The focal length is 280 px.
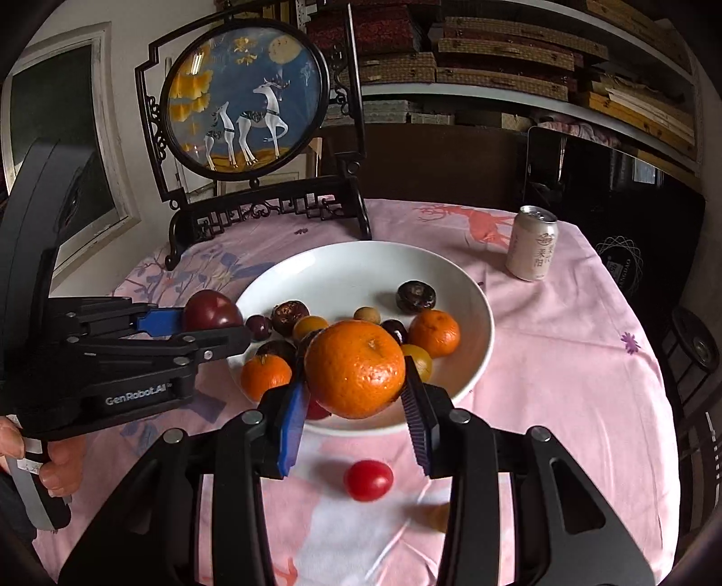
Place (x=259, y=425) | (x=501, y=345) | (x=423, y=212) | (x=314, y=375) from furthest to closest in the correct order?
(x=423, y=212)
(x=501, y=345)
(x=314, y=375)
(x=259, y=425)

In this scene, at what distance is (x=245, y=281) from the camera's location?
359mm

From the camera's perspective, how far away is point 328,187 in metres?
0.456

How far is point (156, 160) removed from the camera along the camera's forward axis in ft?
1.246

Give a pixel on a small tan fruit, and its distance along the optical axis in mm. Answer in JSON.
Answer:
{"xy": [438, 516], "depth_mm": 125}

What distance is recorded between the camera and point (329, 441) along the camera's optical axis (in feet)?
0.626

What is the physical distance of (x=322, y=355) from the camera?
0.331 feet

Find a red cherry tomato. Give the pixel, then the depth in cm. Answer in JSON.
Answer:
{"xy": [368, 480], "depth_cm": 14.4}

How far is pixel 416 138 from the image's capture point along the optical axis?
94.6 cm

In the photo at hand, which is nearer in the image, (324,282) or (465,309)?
(465,309)

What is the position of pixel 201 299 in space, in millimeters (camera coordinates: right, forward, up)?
(-96, 152, -3)

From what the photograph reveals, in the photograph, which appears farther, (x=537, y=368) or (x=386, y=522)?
(x=537, y=368)

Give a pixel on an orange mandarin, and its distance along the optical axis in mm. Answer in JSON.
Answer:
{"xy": [354, 374], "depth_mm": 96}

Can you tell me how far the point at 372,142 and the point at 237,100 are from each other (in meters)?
0.791

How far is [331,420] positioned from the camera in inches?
7.62

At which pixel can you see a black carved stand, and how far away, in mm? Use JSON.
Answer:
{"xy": [244, 99], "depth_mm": 350}

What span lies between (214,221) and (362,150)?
310mm

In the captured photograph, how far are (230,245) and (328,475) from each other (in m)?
0.426

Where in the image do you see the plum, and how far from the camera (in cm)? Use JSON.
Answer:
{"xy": [212, 310], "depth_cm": 15.0}

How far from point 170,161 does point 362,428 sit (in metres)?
1.527

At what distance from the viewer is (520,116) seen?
2.698 feet

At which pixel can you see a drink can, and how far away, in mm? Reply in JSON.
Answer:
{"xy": [531, 244], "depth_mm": 294}

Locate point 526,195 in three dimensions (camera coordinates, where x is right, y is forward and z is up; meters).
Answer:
(0.616, 0.833, 0.363)
